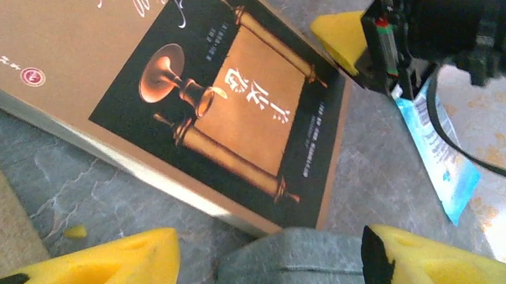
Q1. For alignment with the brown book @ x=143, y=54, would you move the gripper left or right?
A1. left

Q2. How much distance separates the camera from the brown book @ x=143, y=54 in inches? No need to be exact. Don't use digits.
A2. six inches

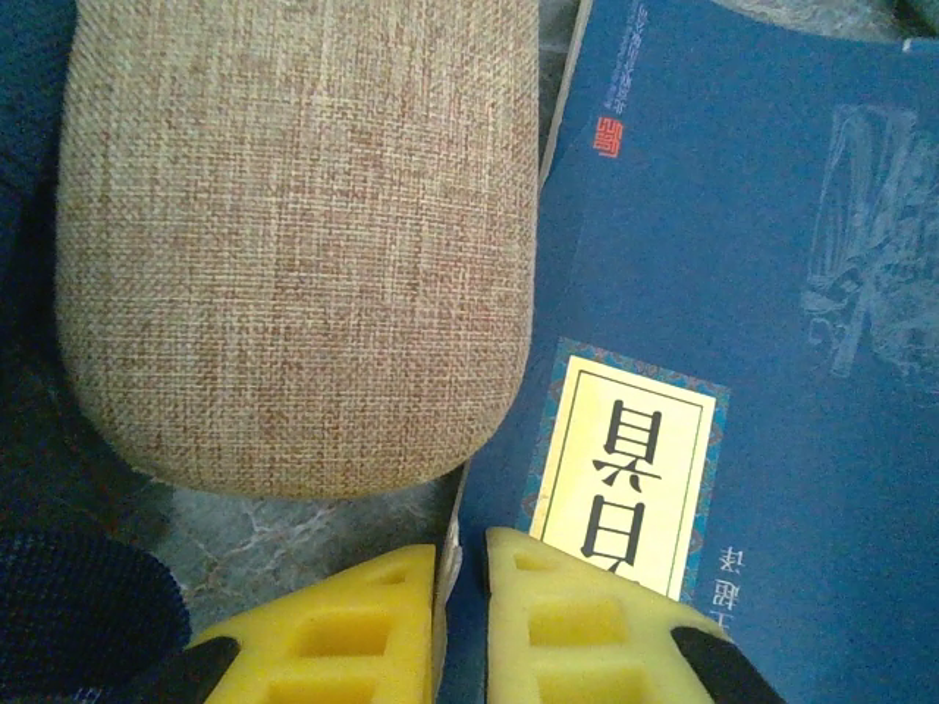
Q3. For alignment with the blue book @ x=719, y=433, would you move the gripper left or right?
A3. right

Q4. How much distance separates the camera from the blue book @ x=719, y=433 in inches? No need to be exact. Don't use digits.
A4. four inches

